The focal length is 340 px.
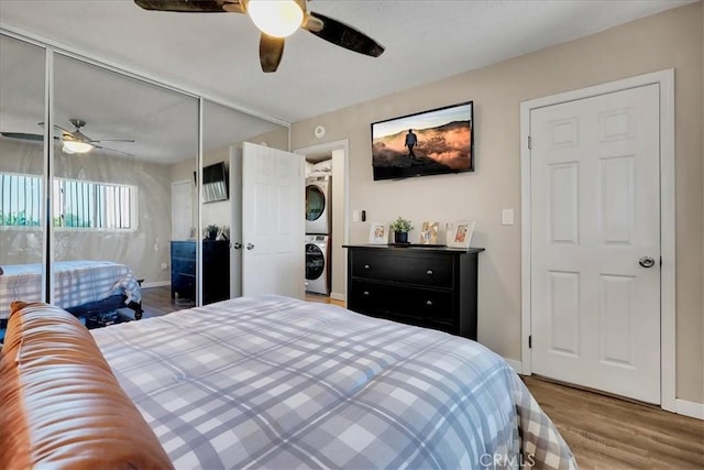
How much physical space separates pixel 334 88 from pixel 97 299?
8.87ft

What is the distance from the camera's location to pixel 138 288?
293 cm

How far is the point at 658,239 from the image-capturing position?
2.11m

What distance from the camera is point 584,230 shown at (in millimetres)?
2365

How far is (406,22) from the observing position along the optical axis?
2189 mm

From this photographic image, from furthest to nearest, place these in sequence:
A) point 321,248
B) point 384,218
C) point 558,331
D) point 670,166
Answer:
point 321,248 > point 384,218 > point 558,331 > point 670,166

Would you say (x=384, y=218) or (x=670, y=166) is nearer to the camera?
(x=670, y=166)

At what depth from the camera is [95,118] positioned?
8.63ft

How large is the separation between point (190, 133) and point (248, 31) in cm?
133

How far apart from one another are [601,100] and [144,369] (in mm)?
2958

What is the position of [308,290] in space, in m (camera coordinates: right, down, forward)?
(-0.72, 0.91, 5.54)

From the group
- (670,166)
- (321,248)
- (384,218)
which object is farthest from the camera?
(321,248)

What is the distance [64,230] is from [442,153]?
301 centimetres

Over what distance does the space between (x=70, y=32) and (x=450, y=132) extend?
9.40ft

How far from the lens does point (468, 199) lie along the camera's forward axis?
9.44 ft

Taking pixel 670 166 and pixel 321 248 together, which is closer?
pixel 670 166

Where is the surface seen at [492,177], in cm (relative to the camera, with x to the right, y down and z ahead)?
(115, -47, 275)

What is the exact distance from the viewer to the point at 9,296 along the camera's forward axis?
86.6 inches

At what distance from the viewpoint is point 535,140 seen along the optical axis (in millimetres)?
2553

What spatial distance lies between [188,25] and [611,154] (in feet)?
9.60

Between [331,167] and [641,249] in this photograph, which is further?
[331,167]

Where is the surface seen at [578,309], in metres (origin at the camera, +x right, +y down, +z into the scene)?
(1.60, 0.53, 2.39)

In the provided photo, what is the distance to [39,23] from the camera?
2.17 metres
